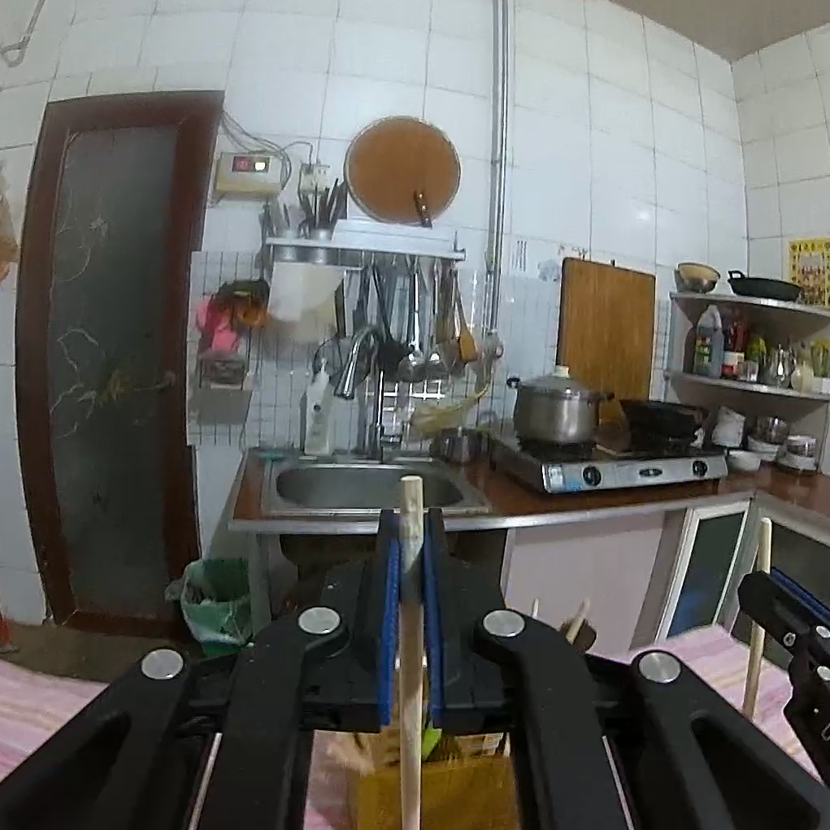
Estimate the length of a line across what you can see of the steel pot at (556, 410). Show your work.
Physical span: about 27.7 cm
Edges: (513, 414), (611, 397)
Span in pixels = sqrt((611 - 513)^2 + (414 - 397)^2) = 99 px
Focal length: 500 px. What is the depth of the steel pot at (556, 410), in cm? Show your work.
Depth = focal length * physical span / span in pixels = 500 * 27.7 / 99 = 139.9 cm
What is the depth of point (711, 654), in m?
0.519
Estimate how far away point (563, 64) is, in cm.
157.1
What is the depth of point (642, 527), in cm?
129.5
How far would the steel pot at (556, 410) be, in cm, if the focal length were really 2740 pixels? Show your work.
Depth = focal length * physical span / span in pixels = 2740 * 27.7 / 99 = 766.6 cm
